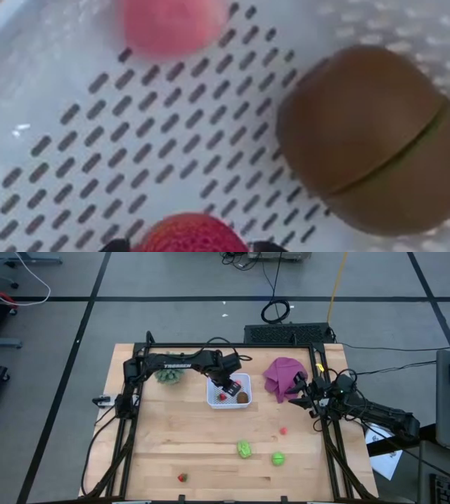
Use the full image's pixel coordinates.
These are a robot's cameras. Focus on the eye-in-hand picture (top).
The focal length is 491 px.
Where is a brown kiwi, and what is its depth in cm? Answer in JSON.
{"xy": [375, 140], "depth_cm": 14.7}
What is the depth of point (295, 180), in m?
0.187
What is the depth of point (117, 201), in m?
0.172
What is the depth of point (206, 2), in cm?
14.4
